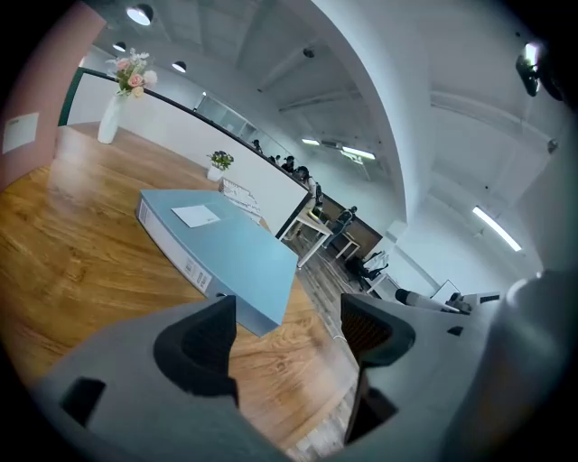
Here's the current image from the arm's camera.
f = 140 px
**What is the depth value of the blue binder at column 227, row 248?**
0.22 metres.

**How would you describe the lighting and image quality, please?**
Brightly lit, with wide-angle distortion and dark corners.

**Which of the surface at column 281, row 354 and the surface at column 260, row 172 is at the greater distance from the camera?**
The surface at column 260, row 172.

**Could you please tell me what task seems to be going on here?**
A gripper seems to be reaching toward a light blue binder on a wooden table, perhaps to pick it up or move it.

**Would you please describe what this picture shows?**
A wide-angle, tilted view from a gripper shows a light blue binder on a wooden table with flowers in a white vase and a small potted plant, with people in a white-walled room in the background.

